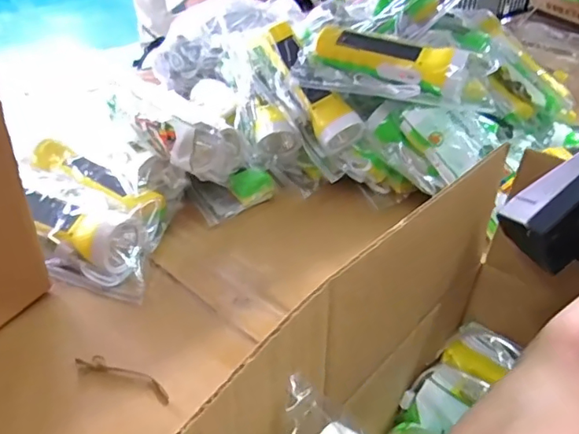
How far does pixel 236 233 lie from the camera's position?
0.56 m

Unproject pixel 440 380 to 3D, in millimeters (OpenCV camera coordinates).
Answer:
(93, 100, 334)

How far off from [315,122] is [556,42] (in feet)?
3.17

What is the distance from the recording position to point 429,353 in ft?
1.16

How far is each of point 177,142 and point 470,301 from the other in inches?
11.80

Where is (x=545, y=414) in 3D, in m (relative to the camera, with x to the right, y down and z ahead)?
(0.086, 0.066, 0.183)

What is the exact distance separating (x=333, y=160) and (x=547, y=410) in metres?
0.46

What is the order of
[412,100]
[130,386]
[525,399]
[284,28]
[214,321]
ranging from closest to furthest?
1. [525,399]
2. [130,386]
3. [214,321]
4. [412,100]
5. [284,28]

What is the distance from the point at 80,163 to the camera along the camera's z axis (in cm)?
56.7

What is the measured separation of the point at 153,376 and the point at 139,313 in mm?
69

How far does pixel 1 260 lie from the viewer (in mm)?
422

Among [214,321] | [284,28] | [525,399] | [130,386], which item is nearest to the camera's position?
[525,399]

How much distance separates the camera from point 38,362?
40.8 centimetres

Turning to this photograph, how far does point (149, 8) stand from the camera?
1.25 m

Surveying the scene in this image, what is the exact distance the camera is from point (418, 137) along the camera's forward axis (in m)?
0.58

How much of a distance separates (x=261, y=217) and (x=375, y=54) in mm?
212

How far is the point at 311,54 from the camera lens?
61.1 centimetres

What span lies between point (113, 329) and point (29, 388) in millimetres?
73

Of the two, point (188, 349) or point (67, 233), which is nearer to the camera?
point (188, 349)

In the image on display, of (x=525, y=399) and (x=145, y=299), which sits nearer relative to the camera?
(x=525, y=399)

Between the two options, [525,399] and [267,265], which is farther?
[267,265]

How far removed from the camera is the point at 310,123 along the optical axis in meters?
0.61

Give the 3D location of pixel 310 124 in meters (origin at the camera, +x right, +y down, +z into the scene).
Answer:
(0.024, -0.104, 0.616)
